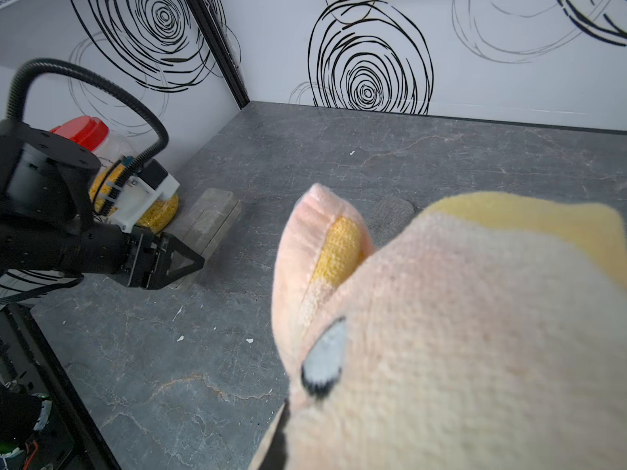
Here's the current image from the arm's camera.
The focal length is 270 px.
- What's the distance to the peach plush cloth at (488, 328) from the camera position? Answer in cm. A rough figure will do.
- 5 centimetres from the camera.
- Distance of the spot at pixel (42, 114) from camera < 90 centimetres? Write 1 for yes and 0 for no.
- 1
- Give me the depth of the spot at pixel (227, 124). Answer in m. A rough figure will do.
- The depth is 0.78 metres.
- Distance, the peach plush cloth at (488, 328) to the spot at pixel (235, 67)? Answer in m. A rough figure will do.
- Roughly 0.94 metres.
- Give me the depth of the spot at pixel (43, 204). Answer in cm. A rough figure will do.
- 24 centimetres, roughly.
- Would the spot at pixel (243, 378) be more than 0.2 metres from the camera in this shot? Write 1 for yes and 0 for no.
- 1
